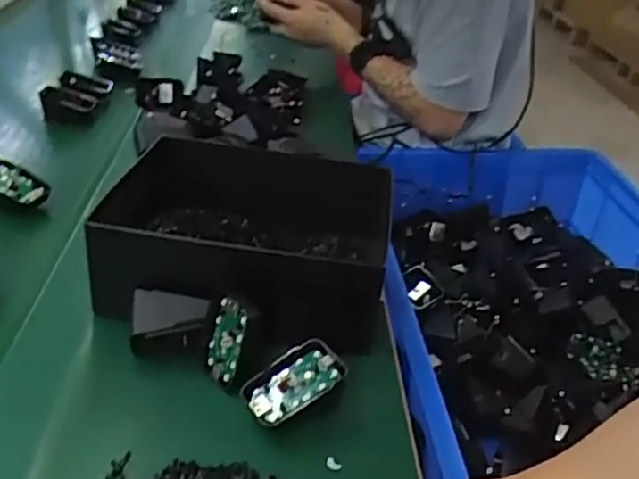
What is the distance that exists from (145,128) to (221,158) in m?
0.16

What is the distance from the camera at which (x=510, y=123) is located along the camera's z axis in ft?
3.14

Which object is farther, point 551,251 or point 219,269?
point 551,251

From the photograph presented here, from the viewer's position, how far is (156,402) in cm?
46.4

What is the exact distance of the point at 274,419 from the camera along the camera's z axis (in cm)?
43.8

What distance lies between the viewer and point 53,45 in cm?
157.3

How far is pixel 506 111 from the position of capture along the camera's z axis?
93.6 centimetres

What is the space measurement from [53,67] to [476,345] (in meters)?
1.32

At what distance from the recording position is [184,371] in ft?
1.60

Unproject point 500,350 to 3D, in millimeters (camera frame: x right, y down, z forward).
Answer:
(185, 113, 668)

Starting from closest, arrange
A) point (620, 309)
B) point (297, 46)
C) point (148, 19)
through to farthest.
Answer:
point (620, 309)
point (297, 46)
point (148, 19)

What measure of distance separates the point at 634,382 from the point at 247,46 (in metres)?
0.85

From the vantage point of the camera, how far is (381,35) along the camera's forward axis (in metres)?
0.94

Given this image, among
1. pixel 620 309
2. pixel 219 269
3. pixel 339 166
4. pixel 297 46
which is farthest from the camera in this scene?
pixel 297 46

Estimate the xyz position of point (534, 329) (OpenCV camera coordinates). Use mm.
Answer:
(242, 102, 738)

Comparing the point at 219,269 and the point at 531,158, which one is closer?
the point at 219,269

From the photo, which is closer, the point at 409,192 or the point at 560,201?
the point at 409,192

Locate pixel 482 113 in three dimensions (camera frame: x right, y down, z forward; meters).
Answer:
(0.225, -0.174, 0.901)

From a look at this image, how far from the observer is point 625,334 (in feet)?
2.46

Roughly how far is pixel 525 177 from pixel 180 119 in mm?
486

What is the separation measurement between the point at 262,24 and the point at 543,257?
591 millimetres

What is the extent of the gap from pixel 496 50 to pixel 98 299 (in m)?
0.58

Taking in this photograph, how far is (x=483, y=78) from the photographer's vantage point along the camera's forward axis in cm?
84.7
